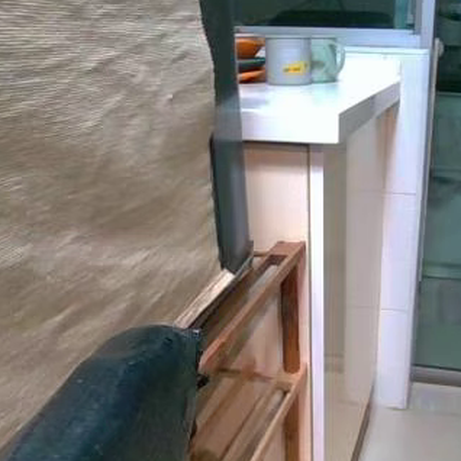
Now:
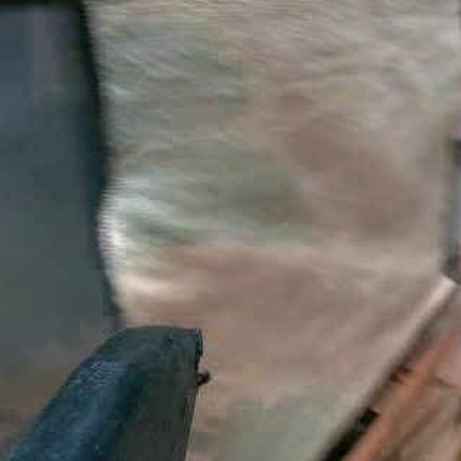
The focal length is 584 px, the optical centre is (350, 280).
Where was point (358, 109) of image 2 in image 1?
[66, 110]
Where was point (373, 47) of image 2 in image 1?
[77, 50]
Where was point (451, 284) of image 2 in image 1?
[230, 276]
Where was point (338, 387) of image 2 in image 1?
hidden
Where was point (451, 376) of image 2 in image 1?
[268, 369]
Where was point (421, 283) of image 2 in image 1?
[191, 276]
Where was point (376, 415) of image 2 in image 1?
hidden
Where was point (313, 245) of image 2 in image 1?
[27, 243]
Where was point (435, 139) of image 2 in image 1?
[183, 139]
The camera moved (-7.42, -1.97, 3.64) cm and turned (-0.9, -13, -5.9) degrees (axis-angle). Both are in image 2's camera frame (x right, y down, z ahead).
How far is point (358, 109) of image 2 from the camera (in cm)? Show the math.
Same point in image 1: (66, 110)
Lens distortion: small
With the camera's turn undone = (66, 110) rotated by (0.9, 13, 5.9) degrees = (232, 93)
Parallax in x = 232 - 358 = -126 px
Pixels from centre = 232 - 350 = -118 px
Depth = (focal length × move right - pixels from centre × move ahead) / parallax = (584 × (-7.42) - (-118) × 3.64) / (-126) = (-4333.28 - (-429.52)) / (-126) = -3903.76 / (-126) = 31.0 cm
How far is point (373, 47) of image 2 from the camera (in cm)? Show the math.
Same point in image 1: (77, 50)
Lens distortion: small
With the camera's turn undone = (77, 50) rotated by (0.9, 13, 5.9) degrees = (247, 37)
Parallax in x = 247 - 373 = -126 px
Pixels from centre = 247 - 350 = -103 px
Depth = (focal length × move right - pixels from centre × move ahead) / parallax = (584 × (-7.42) - (-103) × 3.64) / (-126) = (-4333.28 - (-374.92)) / (-126) = -3958.36 / (-126) = 31.4 cm
